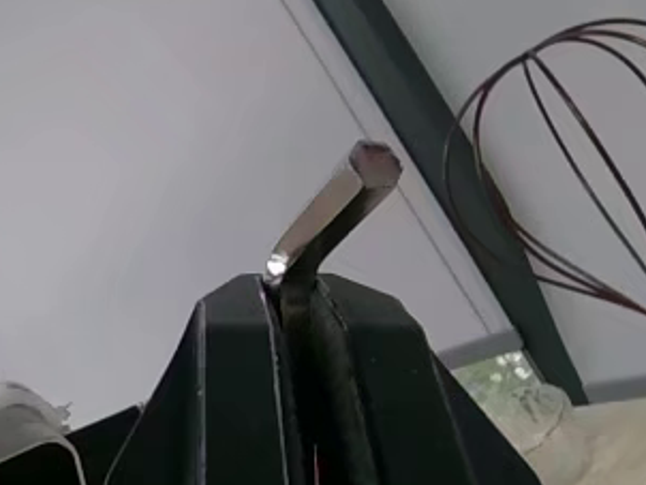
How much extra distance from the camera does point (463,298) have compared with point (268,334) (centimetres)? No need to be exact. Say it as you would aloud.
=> One hundred three centimetres
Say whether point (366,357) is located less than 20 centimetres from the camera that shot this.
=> Yes
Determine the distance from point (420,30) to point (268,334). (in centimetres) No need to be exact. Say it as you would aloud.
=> Ninety-two centimetres
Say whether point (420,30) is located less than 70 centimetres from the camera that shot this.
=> No
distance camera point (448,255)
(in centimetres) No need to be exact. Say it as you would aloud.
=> One hundred nine centimetres
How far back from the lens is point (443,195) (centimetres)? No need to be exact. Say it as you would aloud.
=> One hundred five centimetres
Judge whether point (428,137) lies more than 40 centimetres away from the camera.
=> Yes
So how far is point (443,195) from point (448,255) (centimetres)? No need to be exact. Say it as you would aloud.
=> Nine centimetres
